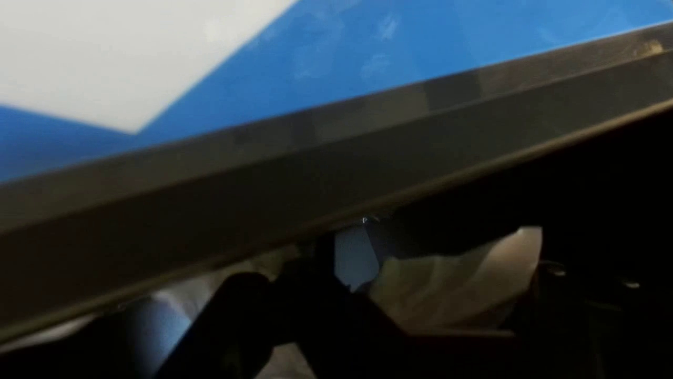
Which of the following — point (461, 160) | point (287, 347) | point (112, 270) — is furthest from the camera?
point (287, 347)

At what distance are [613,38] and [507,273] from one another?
8.2cm

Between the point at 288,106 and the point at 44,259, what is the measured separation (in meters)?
0.049

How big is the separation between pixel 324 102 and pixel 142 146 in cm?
3.5

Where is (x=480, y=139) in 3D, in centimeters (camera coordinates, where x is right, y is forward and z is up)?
(3.2, 8.7, 1.2)

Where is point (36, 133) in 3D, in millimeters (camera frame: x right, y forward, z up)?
(-51, 65, 10)

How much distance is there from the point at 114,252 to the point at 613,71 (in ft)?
0.404

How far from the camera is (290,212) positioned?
0.074 meters

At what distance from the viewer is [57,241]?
0.208 ft

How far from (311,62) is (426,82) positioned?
2.6 cm

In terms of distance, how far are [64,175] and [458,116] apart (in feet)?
0.255

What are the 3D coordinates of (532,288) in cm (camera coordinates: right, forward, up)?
(6.8, 13.6, -3.4)

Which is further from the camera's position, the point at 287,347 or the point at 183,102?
the point at 287,347

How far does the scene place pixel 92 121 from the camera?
2.67 inches

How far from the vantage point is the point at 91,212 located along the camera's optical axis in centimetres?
6.5

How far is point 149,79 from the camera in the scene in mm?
72

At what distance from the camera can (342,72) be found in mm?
82

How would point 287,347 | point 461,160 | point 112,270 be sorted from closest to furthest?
1. point 112,270
2. point 461,160
3. point 287,347

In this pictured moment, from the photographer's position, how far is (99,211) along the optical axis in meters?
0.065

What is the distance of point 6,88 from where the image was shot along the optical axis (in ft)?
0.216

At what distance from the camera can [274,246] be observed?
74 millimetres

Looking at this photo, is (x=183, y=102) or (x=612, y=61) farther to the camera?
(x=612, y=61)
